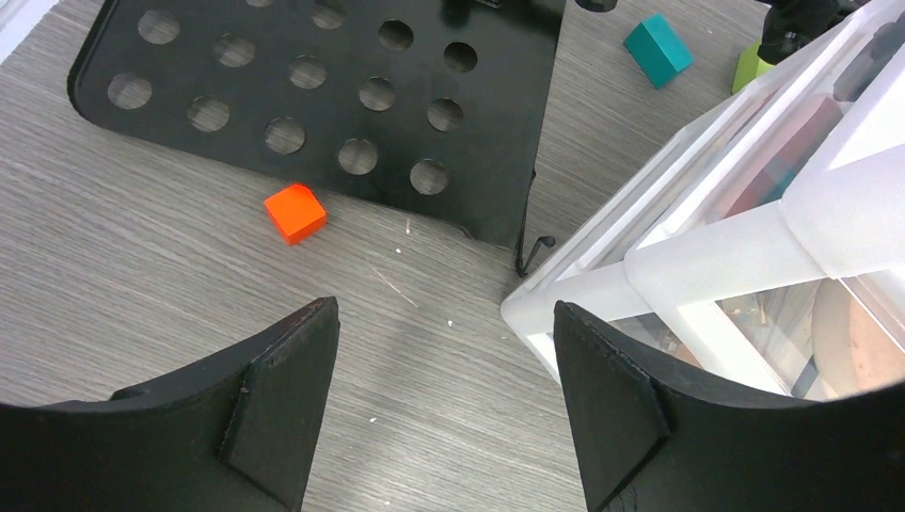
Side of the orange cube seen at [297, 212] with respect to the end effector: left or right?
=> Left.
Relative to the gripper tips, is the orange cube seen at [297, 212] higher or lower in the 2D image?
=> Higher.
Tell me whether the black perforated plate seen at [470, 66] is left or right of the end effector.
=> Right.
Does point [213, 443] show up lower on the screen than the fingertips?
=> Yes.
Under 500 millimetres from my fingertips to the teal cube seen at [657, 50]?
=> Yes.
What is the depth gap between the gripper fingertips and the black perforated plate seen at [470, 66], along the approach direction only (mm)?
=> 210 millimetres.
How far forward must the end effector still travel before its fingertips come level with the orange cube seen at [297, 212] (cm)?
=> 10.0 centimetres.
